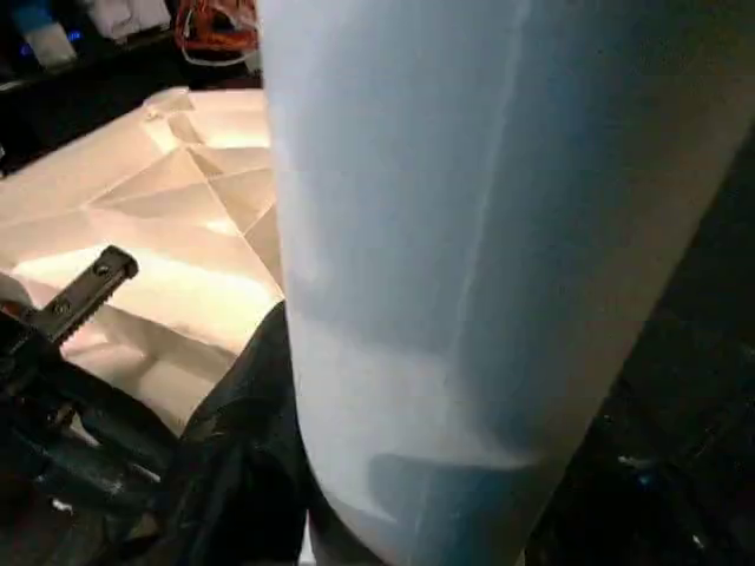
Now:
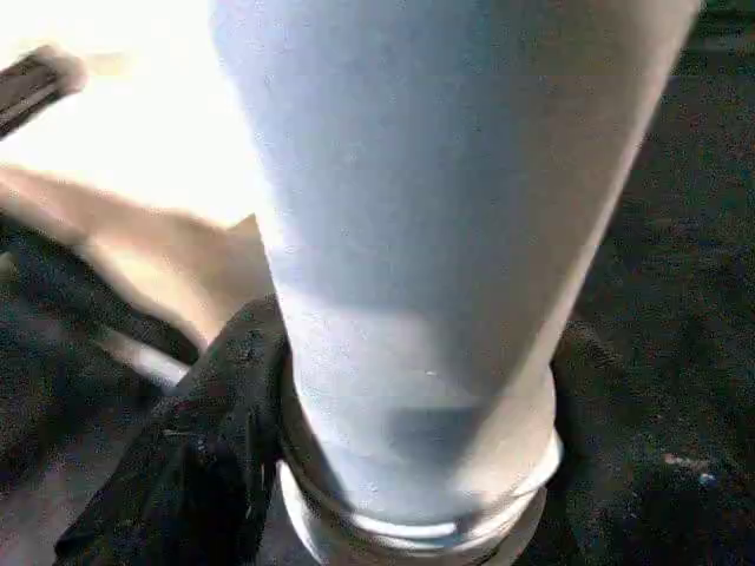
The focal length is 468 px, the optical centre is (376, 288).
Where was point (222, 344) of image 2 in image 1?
on the gripper
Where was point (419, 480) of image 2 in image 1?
out of view
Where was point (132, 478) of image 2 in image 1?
on the gripper
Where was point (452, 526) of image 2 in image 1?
out of view
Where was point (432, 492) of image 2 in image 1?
out of view
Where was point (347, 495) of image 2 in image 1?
out of view
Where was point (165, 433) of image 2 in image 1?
on the gripper
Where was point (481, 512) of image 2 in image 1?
out of view
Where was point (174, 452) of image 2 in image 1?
on the gripper
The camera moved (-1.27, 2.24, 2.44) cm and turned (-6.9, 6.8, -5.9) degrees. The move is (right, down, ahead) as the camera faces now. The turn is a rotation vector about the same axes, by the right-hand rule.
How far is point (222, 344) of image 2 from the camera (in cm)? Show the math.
Same point in image 1: it moves with the camera, so can't triangulate
Estimated depth ≈ 8.1 cm
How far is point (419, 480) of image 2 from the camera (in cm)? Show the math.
Same point in image 1: out of view, so can't triangulate
Estimated depth ≈ 7.3 cm
